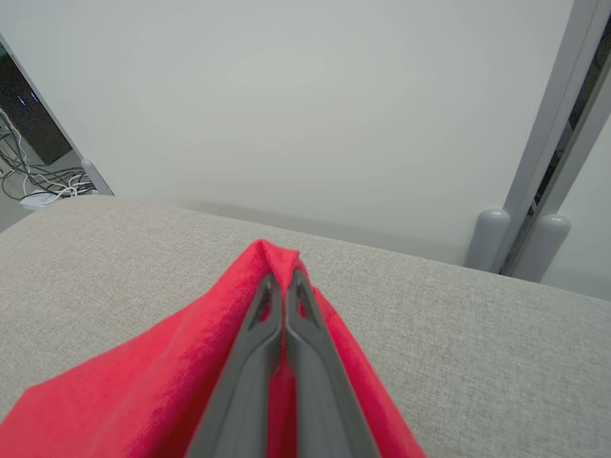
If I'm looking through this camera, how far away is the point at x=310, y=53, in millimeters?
408 mm or so.
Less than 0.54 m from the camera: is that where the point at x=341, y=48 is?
yes
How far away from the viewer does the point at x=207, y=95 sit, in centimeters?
51.6 cm from the camera.
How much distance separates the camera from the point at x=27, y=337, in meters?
The point at x=27, y=337 sits about 0.247 m away.
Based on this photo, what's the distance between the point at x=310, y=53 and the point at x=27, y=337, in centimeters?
~43.4 cm
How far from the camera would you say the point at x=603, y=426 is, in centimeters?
It's about 19.3 cm away.
